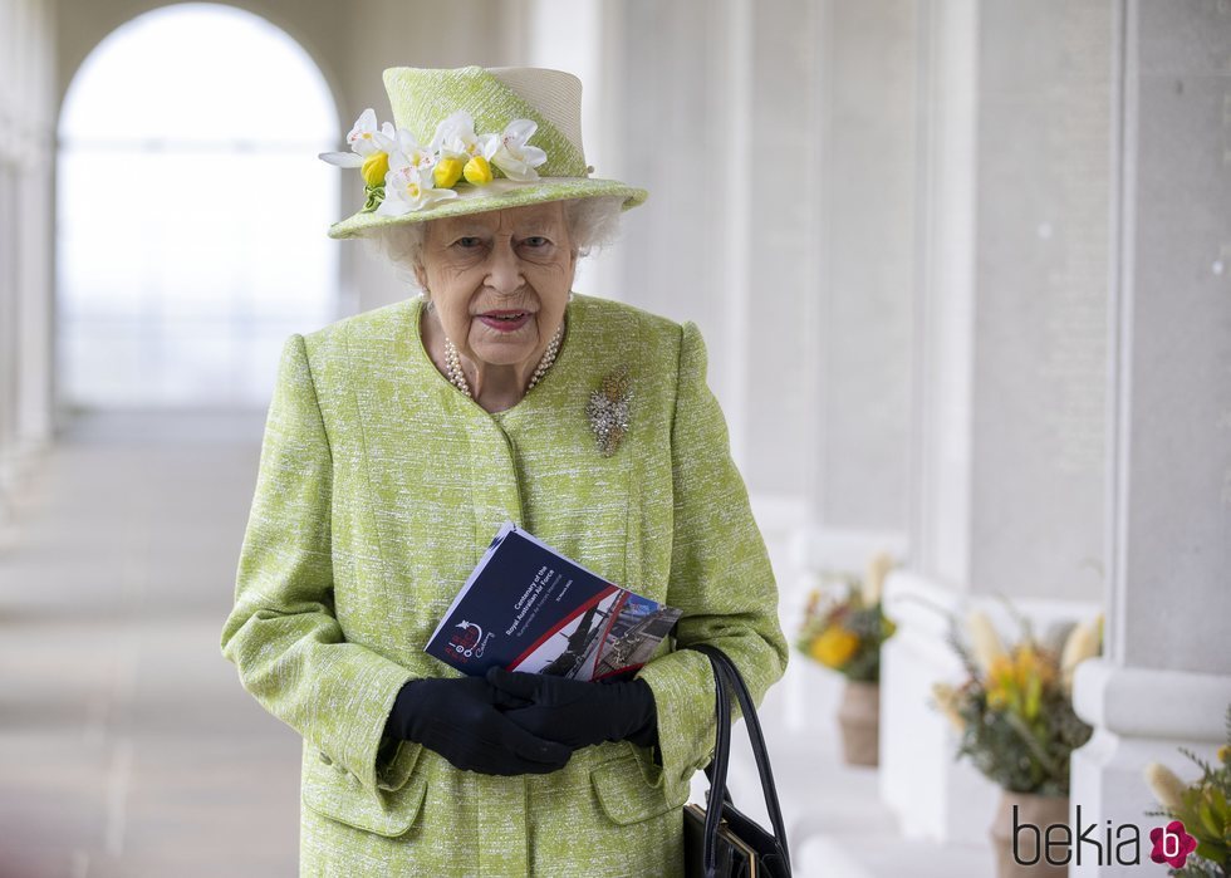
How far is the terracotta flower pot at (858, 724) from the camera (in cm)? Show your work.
Edge pixels: (858, 681), (857, 767)
True size ≈ 30.3 cm
Size in the image = √((858 - 857)² + (767 - 681)²) = 86 px
Focal length ≈ 3510 px
Depth = focal length × true size / size in the image = 3510 × 30.3 / 86 = 1236.7 cm
